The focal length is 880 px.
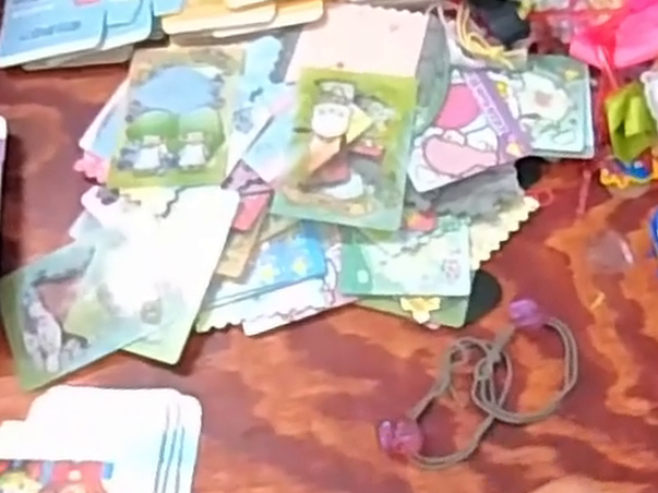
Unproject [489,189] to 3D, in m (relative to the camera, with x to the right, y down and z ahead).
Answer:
(0.081, -0.029, 0.439)

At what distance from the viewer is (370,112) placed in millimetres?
454

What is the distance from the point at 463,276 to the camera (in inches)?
16.83

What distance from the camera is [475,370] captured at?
41.1 cm

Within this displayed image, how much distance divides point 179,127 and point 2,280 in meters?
0.116

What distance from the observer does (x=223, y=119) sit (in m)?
0.460

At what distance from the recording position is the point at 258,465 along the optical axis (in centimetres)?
41.0

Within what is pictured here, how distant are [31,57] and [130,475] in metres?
0.240

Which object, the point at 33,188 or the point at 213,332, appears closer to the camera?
the point at 213,332

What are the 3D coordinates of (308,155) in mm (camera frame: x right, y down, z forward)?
(-10, -46, 445)

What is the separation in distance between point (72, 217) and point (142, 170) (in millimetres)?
44

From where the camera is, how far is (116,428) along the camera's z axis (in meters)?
0.414

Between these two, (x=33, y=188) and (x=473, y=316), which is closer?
(x=473, y=316)

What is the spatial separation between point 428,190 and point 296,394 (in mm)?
117

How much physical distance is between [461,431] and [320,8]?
0.241 metres

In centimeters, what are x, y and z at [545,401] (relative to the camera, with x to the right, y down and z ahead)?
(10.0, 7.1, 40.6)

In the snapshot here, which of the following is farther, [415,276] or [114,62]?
[114,62]

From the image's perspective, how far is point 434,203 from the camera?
440mm

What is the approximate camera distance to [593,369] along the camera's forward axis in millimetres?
410

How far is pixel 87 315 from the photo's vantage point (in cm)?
44.0

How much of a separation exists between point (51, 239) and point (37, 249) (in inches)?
0.41
